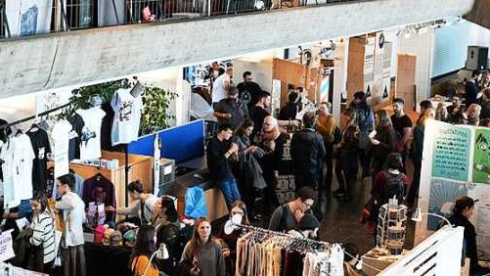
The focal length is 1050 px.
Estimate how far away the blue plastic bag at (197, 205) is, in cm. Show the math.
Edge pixels: (195, 186), (195, 220)
Actual size ≈ 41.0 cm
Size in pixels = 220 − 186 = 34 px
Depth = focal length × actual size / size in pixels = 1050 × 41.0 / 34 = 1266.2 cm
